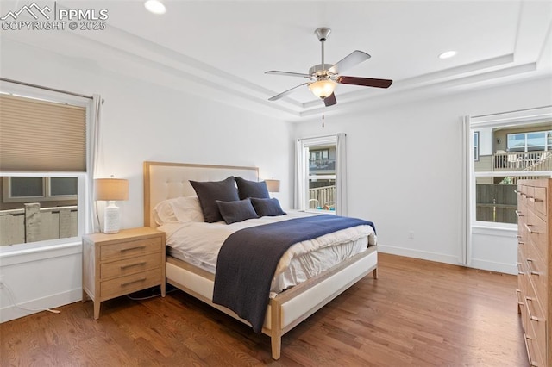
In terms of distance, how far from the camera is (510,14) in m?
2.20

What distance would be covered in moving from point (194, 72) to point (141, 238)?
6.71 feet

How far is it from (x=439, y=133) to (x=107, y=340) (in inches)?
186

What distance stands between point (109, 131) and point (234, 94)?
1751mm

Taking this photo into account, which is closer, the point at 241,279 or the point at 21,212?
the point at 241,279

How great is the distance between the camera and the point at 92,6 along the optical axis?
2.09m

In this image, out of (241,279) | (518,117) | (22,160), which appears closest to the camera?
(241,279)

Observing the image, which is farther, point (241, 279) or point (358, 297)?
point (358, 297)

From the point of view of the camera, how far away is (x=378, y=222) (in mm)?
4602

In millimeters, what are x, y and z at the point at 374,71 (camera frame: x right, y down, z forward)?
(1288, -1456, 3379)

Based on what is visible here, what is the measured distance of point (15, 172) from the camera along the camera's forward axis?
2.39 m

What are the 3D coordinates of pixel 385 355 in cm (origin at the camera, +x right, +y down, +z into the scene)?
(79, 124, 187)

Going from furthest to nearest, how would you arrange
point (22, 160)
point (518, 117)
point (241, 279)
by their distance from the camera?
point (518, 117)
point (22, 160)
point (241, 279)

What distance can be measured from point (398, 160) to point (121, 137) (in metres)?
4.11

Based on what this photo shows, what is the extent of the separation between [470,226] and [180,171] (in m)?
4.15

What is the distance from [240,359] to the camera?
182 cm

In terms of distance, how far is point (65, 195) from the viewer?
2797 mm

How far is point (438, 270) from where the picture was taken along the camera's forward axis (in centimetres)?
359

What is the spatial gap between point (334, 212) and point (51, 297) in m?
4.44

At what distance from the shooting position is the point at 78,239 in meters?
2.79

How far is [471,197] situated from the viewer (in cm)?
381

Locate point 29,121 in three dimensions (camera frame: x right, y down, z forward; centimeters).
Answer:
(-234, -59, 246)

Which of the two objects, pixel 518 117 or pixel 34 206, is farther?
pixel 518 117
